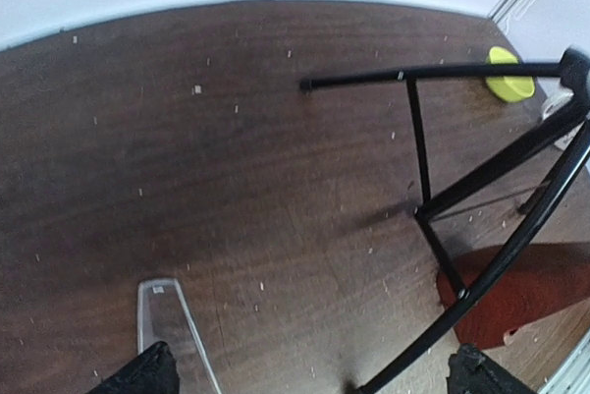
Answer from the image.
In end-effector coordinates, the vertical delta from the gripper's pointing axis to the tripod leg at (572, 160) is 4cm up.
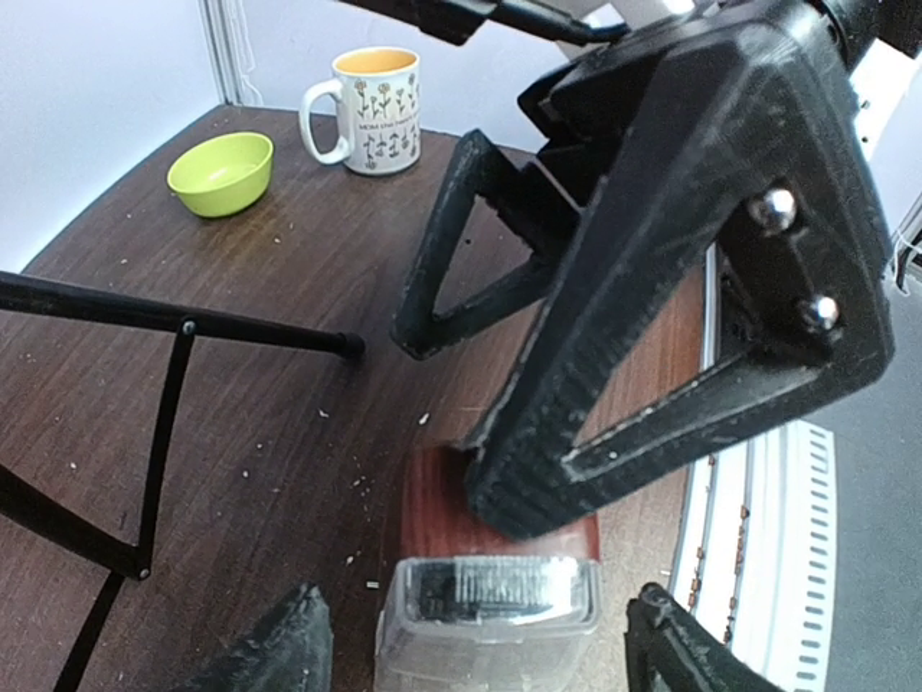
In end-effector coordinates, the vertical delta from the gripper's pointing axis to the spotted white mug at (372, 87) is 15cm up.
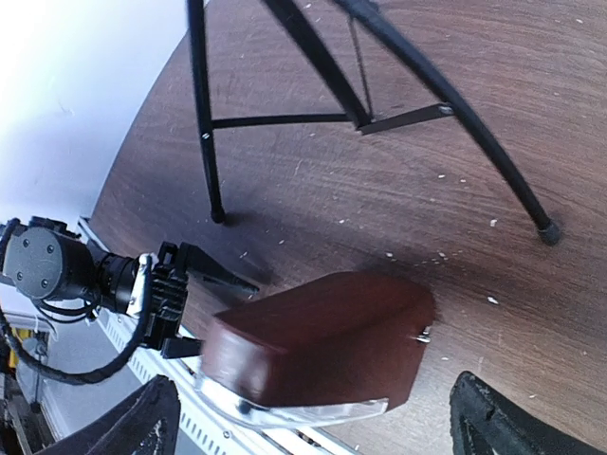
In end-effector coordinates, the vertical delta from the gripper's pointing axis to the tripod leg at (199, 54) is 12cm up.
